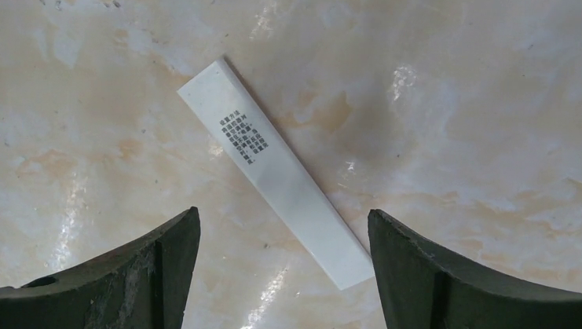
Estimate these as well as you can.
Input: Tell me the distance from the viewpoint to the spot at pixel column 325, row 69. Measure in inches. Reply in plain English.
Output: Its depth is about 6.3 inches.
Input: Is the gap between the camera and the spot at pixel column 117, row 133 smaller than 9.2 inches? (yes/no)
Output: Yes
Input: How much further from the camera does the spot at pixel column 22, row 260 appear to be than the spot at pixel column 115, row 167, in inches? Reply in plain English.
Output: It's 1.5 inches farther away.
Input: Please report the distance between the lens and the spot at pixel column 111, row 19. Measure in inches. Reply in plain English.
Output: Looks like 6.2 inches.
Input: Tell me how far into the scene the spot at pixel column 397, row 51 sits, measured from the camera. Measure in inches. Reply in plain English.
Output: Maybe 6.0 inches.
